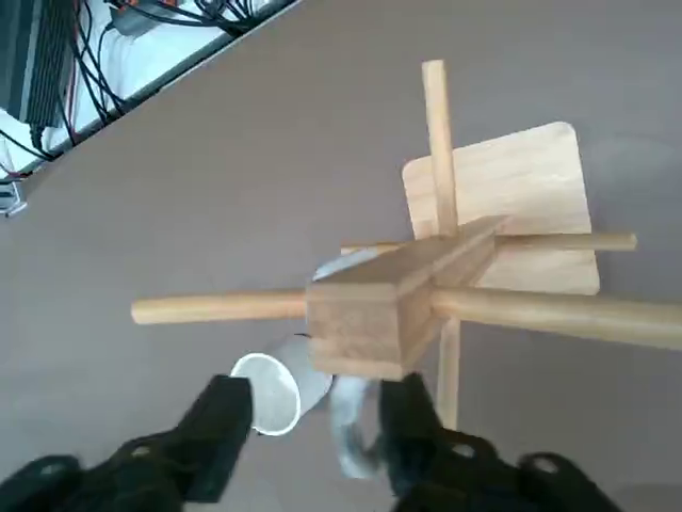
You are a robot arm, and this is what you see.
<question>Find the distance between the wooden peg rack at (398, 300) and the camera. [cm]</question>
<answer>The depth is 9.9 centimetres.</answer>
<question>What's the distance from my viewpoint to the spot at (471, 44)? [cm]</question>
<answer>I'd say 39.2 centimetres.</answer>
<question>what depth is the spot at (449, 345) at
[cm]</question>
<answer>Roughly 20.3 centimetres.</answer>
<question>Which object lies further away from the lens, the spot at (98, 422) or the spot at (182, 367)?</question>
<answer>The spot at (98, 422).</answer>
<question>i need the depth for the spot at (163, 68)
[cm]</question>
<answer>It's roughly 58.2 centimetres from the lens.</answer>
<question>camera to the spot at (450, 358) distance pls
[cm]</question>
<answer>Somewhere near 20.3 centimetres.</answer>
<question>Please tell me the depth of the spot at (431, 296) as seen from the camera. [cm]</question>
<answer>I'd say 12.3 centimetres.</answer>
<question>how far between the wooden peg rack at (398, 300) and the spot at (450, 358)
[cm]</question>
<answer>That's roughly 11.7 centimetres.</answer>
